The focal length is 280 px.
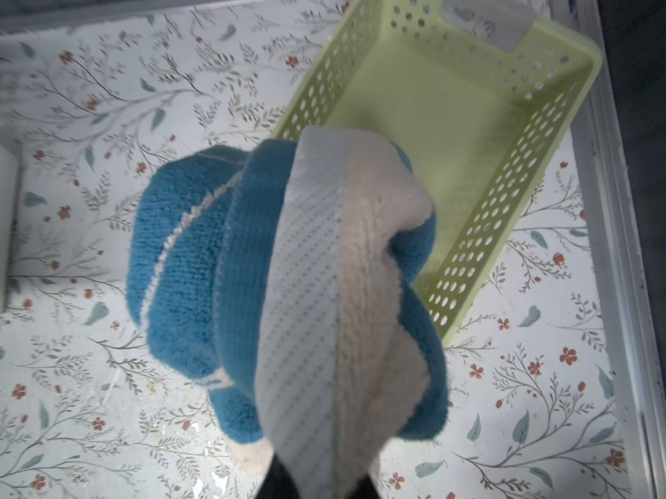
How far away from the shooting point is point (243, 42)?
0.342 meters

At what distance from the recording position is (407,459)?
0.975 ft

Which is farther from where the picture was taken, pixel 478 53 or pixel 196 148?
pixel 196 148

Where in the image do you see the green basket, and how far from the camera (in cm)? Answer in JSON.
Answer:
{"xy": [540, 129], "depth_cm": 27.1}

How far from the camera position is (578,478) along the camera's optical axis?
29.3cm

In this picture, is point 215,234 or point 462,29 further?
point 462,29

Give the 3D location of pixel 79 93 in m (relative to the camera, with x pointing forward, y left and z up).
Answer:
(0.341, 0.327, 0.189)

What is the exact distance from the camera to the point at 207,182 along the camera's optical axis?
0.092m

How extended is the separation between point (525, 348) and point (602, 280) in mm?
117

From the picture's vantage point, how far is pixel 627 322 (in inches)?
12.87

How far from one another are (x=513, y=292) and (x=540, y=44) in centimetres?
22.1

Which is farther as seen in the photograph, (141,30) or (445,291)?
(141,30)

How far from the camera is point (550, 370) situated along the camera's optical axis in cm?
30.2

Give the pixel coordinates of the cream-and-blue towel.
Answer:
(279, 267)

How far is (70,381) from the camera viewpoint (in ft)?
1.021

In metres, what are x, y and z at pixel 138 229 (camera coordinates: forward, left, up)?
(0.087, 0.063, 0.006)

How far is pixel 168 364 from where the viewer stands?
0.288 ft

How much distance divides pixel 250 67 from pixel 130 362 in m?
0.359

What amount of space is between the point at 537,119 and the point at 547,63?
45 mm
